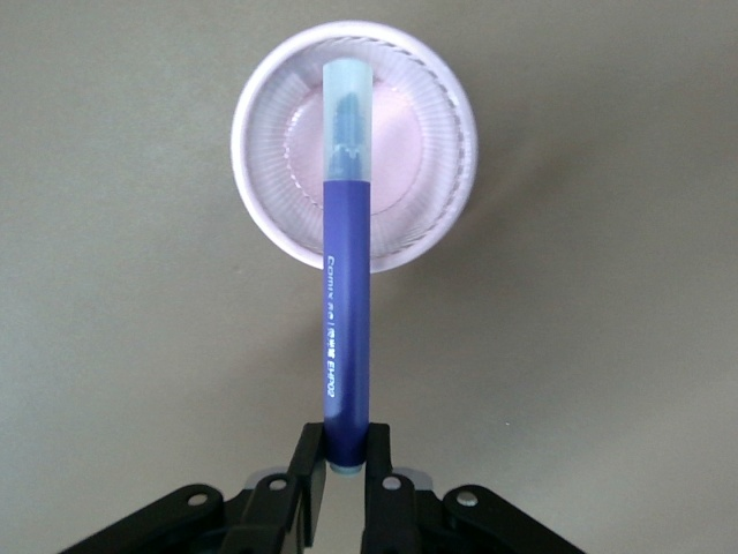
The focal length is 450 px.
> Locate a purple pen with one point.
(345, 335)
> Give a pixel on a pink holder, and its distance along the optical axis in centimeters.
(445, 214), 17.6 cm
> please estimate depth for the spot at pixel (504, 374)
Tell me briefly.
About 31.1 cm.
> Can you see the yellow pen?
No.
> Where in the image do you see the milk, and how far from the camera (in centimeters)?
The camera can't see the milk from here.
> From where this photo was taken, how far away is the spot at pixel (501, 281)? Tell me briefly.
Roughly 28.8 cm.
